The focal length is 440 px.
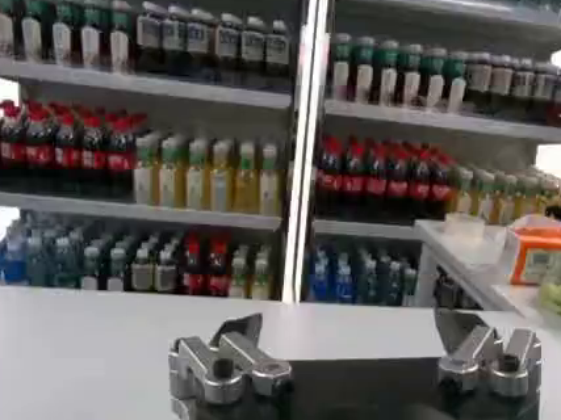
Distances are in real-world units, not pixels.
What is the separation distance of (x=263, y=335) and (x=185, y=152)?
37.50 inches

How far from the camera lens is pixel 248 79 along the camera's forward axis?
4.369 feet

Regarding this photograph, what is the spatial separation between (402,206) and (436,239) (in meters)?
0.36

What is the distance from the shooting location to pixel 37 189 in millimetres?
1340

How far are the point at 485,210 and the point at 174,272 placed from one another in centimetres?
100.1

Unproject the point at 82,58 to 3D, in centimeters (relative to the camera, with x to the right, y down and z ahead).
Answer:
(-54.7, -42.2, 131.6)

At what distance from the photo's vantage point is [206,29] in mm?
1284

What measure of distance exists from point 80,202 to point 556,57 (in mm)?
1768

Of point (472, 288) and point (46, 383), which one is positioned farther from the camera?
point (472, 288)

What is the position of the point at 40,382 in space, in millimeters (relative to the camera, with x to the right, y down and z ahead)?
(-212, 154, 410)

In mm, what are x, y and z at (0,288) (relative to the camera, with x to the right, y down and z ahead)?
(-348, 99, 592)

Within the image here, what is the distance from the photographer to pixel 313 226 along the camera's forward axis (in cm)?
128.7

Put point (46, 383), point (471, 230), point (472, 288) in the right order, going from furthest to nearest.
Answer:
point (471, 230) > point (472, 288) > point (46, 383)

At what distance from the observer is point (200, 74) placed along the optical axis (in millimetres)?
1321

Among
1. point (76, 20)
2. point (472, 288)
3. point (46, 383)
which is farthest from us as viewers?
point (76, 20)

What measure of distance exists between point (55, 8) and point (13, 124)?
33.8 centimetres

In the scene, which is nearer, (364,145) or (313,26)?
(313,26)

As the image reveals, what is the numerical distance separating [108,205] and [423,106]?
0.98m

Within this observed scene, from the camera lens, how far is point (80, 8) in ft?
4.25

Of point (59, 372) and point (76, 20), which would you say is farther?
point (76, 20)

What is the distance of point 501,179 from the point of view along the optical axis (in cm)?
132.7

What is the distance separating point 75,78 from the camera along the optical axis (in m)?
1.28

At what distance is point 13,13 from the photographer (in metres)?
1.29
